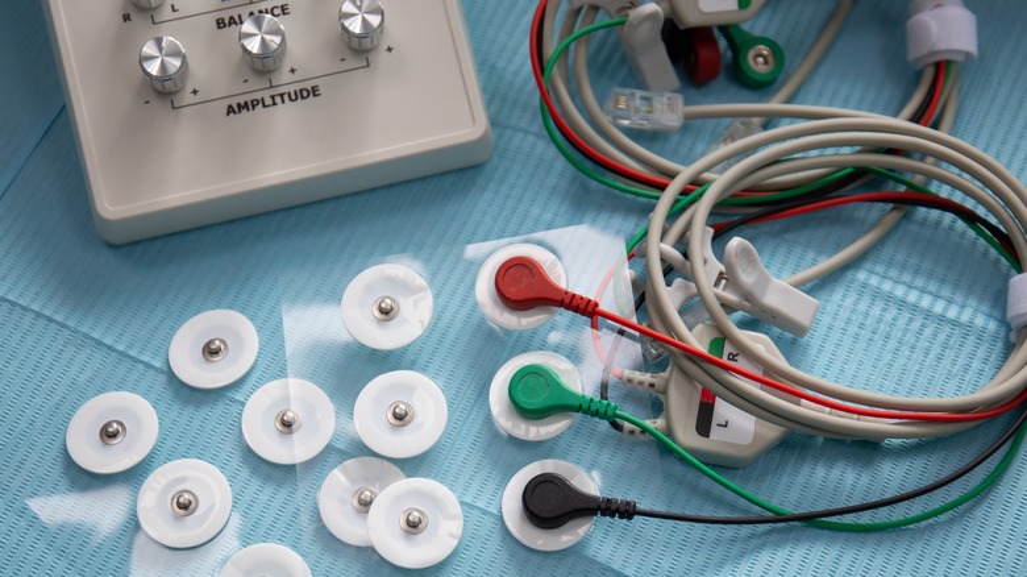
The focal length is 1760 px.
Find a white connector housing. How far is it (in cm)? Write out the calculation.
Location: (716, 414)
Edges: (706, 324), (727, 465)
Apparent size = √((727 − 706)² + (465 − 324)²) = 143 px
True size ≈ 3.9 cm
Depth = focal length × true size / apparent size = 1760 × 3.9 / 143 = 48.0 cm
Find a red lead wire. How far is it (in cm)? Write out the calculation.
Location: (547, 293)
Edges: (495, 281), (1013, 407)
Apparent size = √((1013 − 495)² + (407 − 281)²) = 533 px
True size ≈ 14.9 cm
Depth = focal length × true size / apparent size = 1760 × 14.9 / 533 = 49.2 cm
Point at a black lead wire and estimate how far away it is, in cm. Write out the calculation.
Location: (593, 505)
Edges: (526, 513), (1011, 449)
Apparent size = √((1011 − 526)² + (513 − 449)²) = 489 px
True size ≈ 13.3 cm
Depth = focal length × true size / apparent size = 1760 × 13.3 / 489 = 47.9 cm
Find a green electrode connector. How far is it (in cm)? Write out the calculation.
Location: (552, 395)
Edges: (510, 384), (615, 412)
Apparent size = √((615 − 510)² + (412 − 384)²) = 109 px
True size ≈ 3.0 cm
Depth = focal length × true size / apparent size = 1760 × 3.0 / 109 = 48.4 cm
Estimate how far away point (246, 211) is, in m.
0.519
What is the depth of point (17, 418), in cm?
50.4
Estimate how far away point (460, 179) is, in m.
0.530
